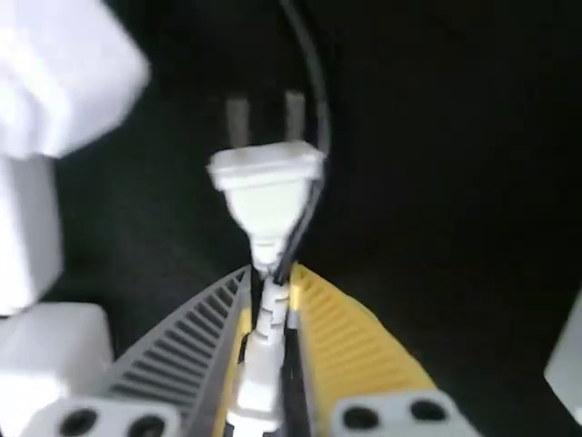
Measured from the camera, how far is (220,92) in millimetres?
88

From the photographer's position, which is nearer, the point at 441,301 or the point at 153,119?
the point at 153,119

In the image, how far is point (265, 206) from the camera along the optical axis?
0.09 m

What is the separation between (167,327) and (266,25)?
0.227 feet

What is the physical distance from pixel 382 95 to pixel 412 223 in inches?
1.27

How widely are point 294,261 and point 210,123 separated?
0.04m

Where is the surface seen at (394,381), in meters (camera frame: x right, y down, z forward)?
(0.022, 0.032, 0.079)

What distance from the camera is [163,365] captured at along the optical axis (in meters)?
0.09

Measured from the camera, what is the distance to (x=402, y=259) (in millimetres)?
105

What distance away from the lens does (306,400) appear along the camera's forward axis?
77 mm

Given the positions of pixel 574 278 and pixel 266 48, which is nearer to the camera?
pixel 266 48

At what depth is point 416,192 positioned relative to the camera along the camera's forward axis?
97 mm

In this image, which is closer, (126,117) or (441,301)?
(126,117)

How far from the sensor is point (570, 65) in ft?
0.28

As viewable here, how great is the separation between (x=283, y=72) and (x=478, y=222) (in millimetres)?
59

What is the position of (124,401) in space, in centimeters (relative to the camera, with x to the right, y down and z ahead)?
(-2.8, 3.4, 7.4)

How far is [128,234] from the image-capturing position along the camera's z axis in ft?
0.34

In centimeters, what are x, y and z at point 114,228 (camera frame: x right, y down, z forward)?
(-4.1, 0.4, 10.1)

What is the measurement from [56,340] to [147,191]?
1.73 inches

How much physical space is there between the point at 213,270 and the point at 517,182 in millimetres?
77

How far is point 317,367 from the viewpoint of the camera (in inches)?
3.30
